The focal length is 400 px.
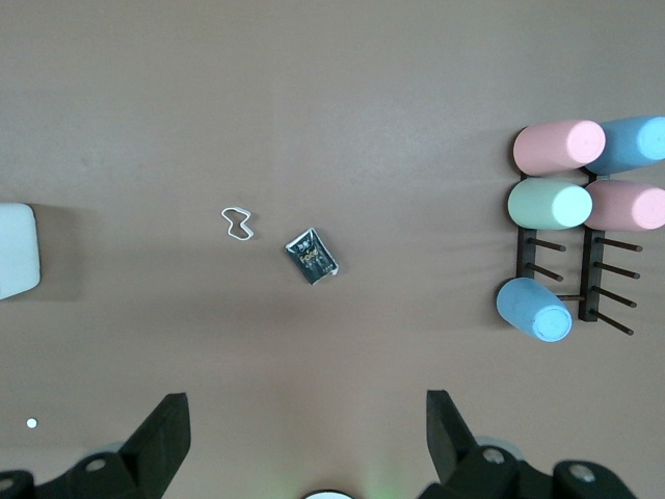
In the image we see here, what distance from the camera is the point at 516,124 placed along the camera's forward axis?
610 mm

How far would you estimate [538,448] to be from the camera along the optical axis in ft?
2.302

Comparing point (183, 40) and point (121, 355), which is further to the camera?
point (121, 355)

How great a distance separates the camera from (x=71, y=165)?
0.633 meters

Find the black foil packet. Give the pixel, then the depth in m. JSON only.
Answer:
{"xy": [313, 256], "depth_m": 0.634}

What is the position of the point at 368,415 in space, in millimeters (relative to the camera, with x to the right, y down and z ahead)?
(58, 285, 695)

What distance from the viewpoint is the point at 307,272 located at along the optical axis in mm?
642

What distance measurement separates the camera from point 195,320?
0.672 m

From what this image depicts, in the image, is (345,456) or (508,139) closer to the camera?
(508,139)

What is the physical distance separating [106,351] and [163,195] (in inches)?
11.32

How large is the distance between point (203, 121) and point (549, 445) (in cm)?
79.9

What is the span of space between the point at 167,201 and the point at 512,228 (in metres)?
0.553

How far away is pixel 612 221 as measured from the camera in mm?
562

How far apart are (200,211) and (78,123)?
22.9 cm

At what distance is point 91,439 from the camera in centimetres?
70.4

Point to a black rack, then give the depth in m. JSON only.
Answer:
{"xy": [591, 276], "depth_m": 0.644}

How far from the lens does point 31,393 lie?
69.0 centimetres

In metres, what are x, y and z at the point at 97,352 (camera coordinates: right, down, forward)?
(-0.407, 0.174, 0.681)

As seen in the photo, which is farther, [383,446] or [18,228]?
[383,446]
